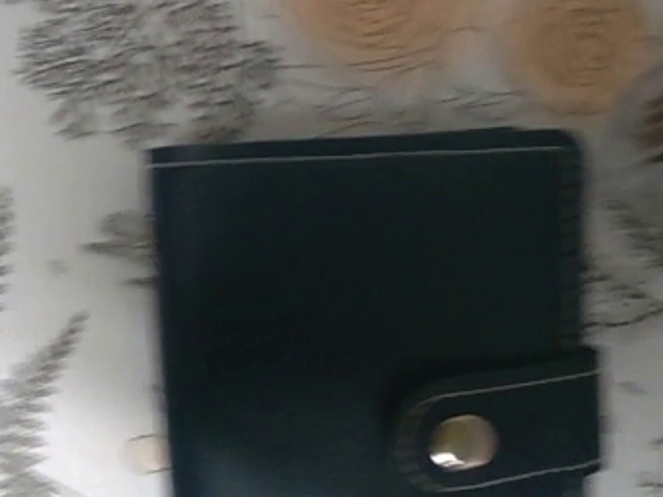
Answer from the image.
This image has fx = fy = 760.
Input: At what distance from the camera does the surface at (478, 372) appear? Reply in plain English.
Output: It's roughly 131 mm from the lens.
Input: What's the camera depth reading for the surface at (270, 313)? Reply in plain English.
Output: Around 128 mm.
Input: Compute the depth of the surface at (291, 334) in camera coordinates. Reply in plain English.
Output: The depth is 129 mm.
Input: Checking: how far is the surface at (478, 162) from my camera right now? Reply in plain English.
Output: About 132 mm.
